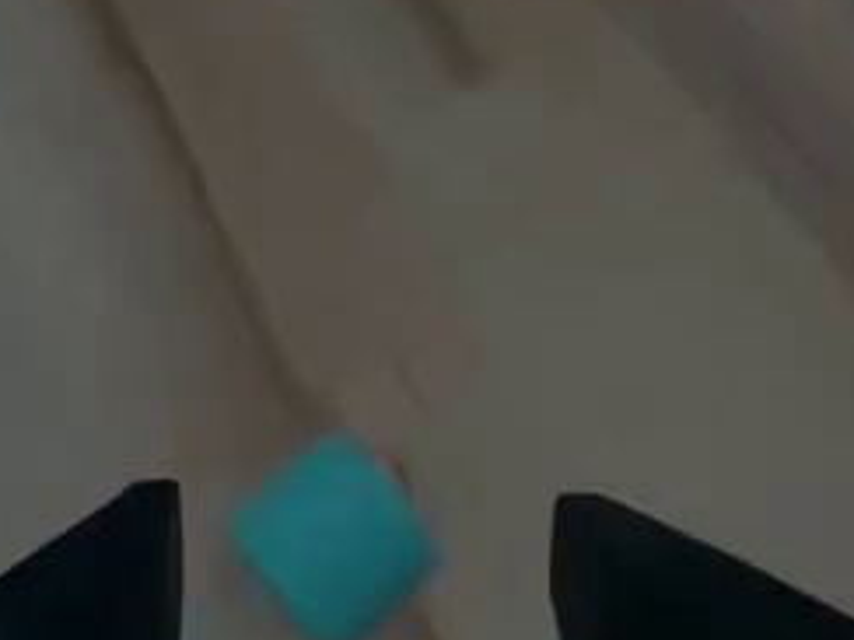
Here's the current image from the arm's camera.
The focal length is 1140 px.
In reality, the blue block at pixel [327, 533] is 31 mm wide.
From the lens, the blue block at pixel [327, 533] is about 217 mm away.
